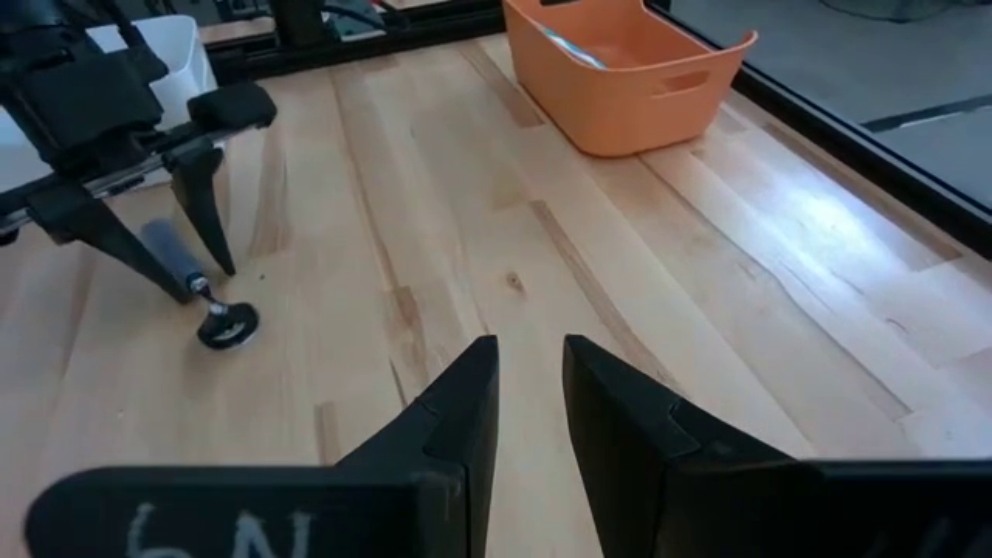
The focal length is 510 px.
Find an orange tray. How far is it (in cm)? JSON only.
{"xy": [631, 107], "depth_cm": 35.6}
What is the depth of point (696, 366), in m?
0.265
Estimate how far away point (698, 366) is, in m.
0.265
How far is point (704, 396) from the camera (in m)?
0.252
